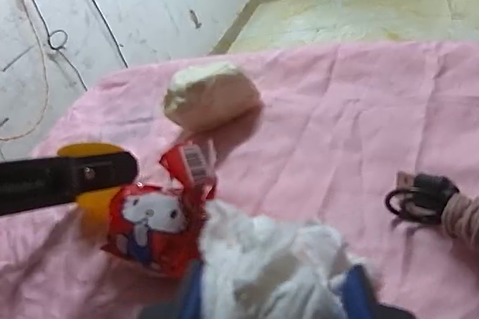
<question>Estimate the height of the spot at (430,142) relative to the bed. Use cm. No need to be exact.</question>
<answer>0 centimeters</answer>
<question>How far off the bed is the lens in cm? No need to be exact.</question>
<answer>13 centimeters</answer>
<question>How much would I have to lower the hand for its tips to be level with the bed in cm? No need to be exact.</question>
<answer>2 centimeters</answer>
